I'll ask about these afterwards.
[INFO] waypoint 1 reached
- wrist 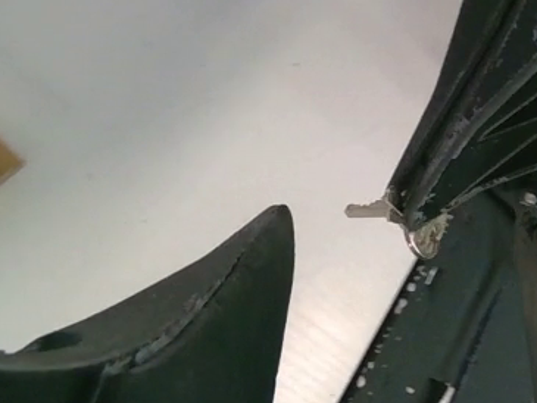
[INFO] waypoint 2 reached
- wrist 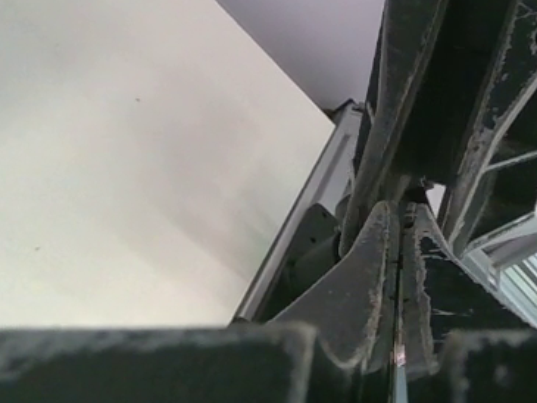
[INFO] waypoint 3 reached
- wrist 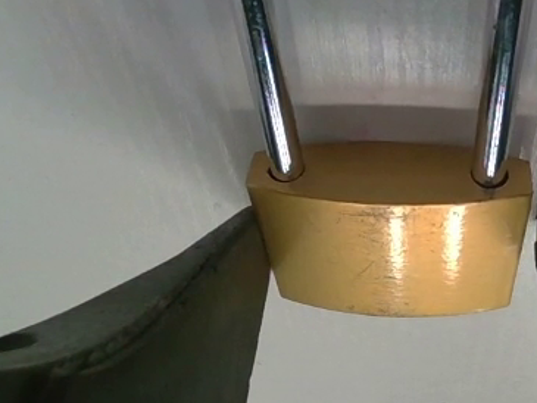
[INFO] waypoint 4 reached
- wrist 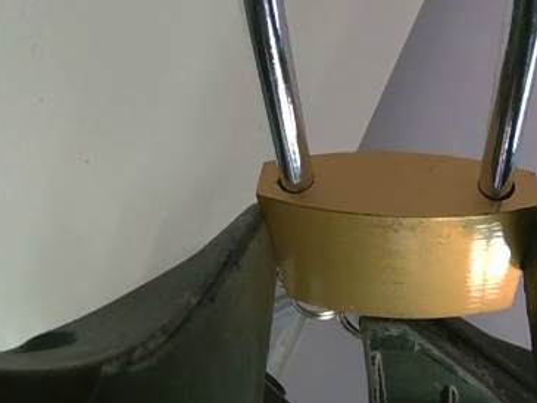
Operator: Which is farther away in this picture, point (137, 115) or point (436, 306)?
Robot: Point (137, 115)
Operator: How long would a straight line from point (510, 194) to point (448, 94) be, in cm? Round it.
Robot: 64 centimeters
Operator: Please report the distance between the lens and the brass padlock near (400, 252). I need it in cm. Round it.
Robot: 12 centimeters
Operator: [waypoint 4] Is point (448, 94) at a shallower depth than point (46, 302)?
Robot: No
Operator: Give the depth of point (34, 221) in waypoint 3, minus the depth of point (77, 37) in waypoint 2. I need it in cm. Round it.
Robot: -38 centimeters
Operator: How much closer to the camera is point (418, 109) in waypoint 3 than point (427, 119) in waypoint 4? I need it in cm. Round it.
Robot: 62 centimeters
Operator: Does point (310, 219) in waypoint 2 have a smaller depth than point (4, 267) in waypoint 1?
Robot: No
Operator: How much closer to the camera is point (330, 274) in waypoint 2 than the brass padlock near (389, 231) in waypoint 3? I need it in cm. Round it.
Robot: 2 centimeters
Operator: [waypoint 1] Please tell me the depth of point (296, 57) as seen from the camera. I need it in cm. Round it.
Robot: 41 centimeters
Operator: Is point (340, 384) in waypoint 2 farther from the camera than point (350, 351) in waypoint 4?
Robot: No
